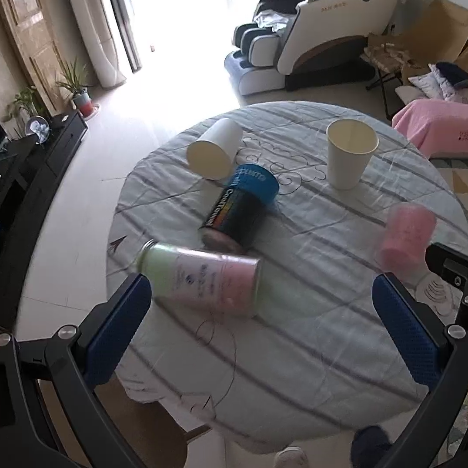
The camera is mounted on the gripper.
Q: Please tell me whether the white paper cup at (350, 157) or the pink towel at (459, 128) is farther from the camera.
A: the pink towel
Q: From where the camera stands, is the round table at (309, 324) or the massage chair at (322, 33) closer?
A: the round table
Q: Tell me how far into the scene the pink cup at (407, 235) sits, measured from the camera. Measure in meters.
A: 0.276 meters
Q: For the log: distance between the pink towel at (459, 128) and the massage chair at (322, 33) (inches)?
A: 44.8 inches
